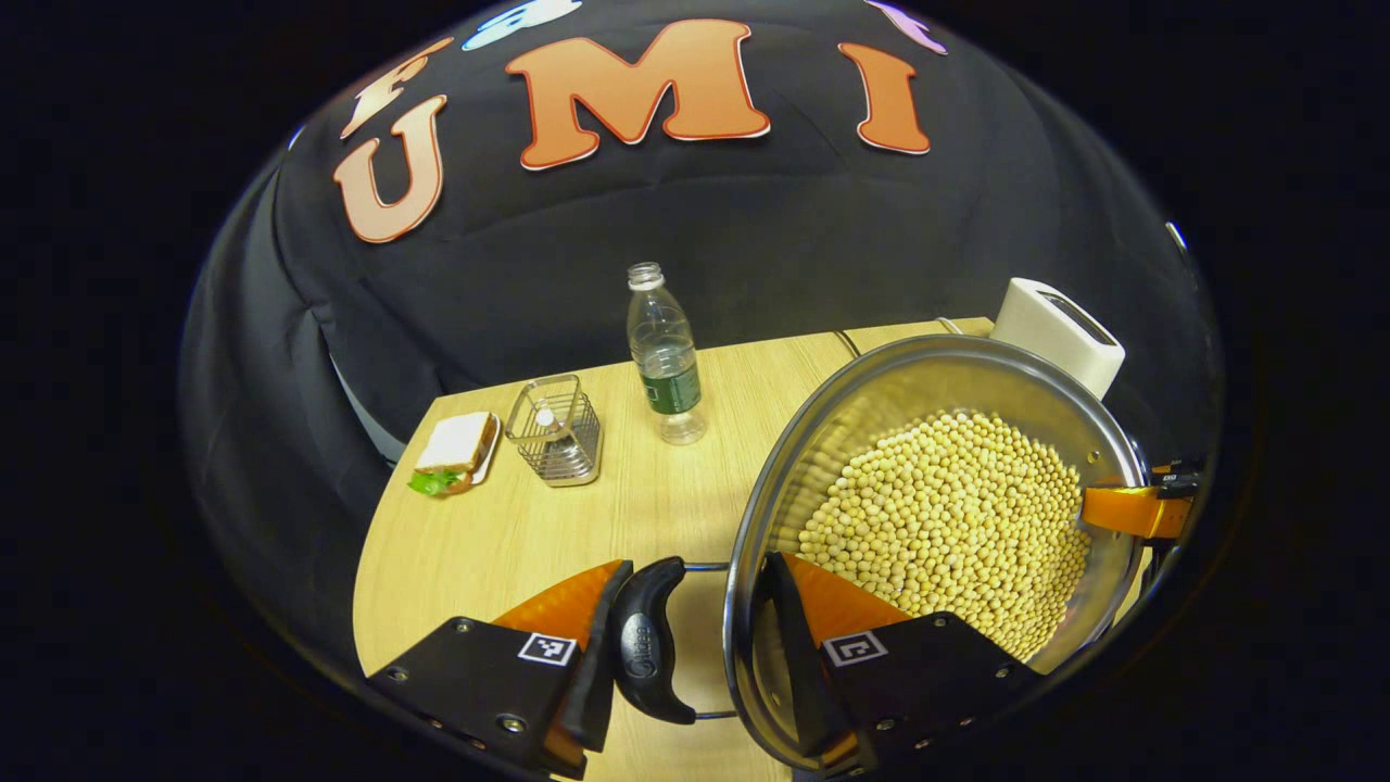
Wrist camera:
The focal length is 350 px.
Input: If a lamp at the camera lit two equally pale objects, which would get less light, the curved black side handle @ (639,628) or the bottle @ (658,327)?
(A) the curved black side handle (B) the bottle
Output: (B)
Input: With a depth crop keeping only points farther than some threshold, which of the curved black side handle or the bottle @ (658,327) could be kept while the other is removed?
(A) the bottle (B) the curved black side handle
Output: (A)
